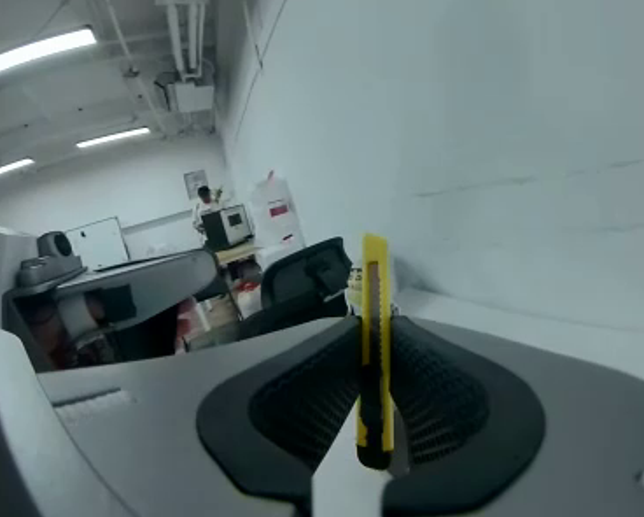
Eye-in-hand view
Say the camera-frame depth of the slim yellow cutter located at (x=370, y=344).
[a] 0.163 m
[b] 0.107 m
[b] 0.107 m
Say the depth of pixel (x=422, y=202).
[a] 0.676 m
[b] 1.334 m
[a] 0.676 m
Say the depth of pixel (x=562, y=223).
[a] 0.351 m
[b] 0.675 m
[a] 0.351 m
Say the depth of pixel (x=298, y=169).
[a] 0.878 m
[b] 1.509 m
[b] 1.509 m
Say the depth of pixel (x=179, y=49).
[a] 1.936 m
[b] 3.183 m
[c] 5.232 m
[a] 1.936 m
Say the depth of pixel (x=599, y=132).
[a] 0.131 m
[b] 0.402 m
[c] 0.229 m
[c] 0.229 m
